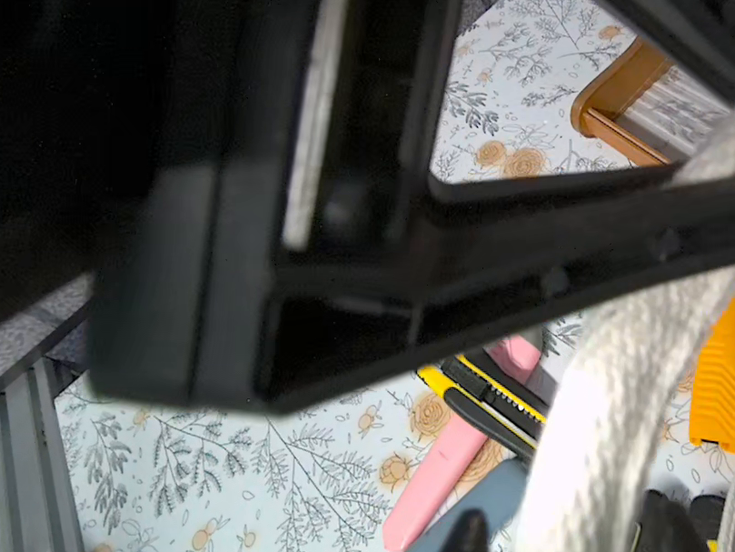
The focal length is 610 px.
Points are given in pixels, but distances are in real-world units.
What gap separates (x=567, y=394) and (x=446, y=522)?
333 mm

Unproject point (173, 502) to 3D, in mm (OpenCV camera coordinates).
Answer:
(-130, 151, 542)

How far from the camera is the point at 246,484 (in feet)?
1.671

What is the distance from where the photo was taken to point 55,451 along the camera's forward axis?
2.134ft

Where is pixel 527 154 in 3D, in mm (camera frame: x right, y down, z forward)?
(137, -98, 515)

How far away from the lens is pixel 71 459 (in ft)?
2.083

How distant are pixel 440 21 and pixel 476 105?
55.4 cm

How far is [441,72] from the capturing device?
0.190 ft

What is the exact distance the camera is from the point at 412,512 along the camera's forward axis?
41.4cm

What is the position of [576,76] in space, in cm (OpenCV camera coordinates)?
(19.0, -17.3, 53.0)

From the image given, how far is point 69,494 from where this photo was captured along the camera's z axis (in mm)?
611

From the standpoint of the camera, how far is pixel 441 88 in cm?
5.9

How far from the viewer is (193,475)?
0.544m

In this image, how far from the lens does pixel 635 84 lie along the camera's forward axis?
458 mm
